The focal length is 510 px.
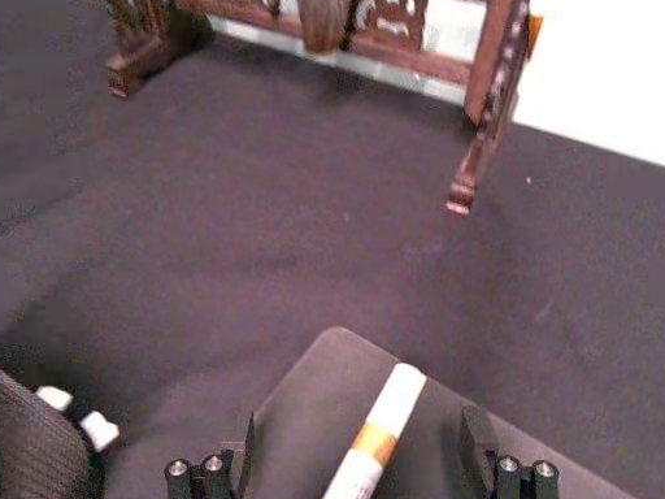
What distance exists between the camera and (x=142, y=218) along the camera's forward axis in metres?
0.291

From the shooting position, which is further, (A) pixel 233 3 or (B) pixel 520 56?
(A) pixel 233 3

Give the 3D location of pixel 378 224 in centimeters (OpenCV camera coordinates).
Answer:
(2.6, -1.4, 28.6)

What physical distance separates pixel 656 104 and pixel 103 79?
370 millimetres

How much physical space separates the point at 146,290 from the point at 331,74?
21.4 cm

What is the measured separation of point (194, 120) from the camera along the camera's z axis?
0.350m

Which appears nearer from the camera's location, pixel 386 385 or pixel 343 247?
pixel 386 385

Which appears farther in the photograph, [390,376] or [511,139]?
[511,139]

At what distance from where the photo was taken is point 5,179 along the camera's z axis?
312mm

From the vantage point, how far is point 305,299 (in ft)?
0.836

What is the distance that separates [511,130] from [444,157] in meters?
0.054

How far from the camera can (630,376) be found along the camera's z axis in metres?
0.225

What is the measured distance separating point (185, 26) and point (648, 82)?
1.025 feet

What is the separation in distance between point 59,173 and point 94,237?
0.065 m

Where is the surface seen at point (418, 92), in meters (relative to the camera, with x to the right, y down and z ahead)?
(0.061, -0.111, 0.364)

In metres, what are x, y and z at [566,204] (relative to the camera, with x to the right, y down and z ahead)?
(0.135, -0.026, 0.294)

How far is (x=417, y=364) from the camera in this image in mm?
231

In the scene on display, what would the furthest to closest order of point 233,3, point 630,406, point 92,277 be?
point 233,3
point 92,277
point 630,406

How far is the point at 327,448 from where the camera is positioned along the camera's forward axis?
0.676 feet

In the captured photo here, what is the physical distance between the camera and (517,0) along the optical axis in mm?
237

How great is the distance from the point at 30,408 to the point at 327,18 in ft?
0.737

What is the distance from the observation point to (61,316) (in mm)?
249

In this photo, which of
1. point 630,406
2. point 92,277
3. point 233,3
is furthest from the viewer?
point 233,3
